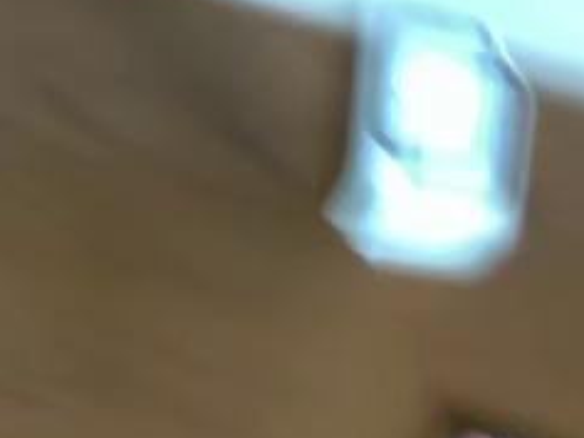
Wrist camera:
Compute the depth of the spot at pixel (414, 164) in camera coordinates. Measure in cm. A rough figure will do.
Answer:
48 cm
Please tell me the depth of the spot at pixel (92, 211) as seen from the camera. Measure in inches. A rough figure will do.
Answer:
19 in
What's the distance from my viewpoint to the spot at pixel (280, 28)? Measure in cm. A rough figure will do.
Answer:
56 cm
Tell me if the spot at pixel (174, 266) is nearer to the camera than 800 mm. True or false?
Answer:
true
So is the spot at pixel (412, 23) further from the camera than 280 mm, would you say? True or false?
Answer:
true
